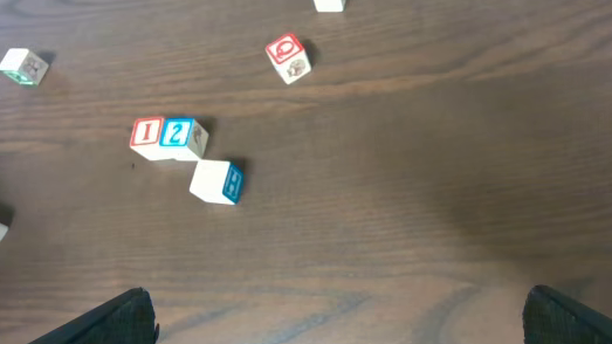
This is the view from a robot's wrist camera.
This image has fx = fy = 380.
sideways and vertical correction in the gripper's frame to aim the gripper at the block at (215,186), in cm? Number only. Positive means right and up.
[-9.9, -6.7]
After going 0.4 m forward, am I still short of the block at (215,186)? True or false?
False
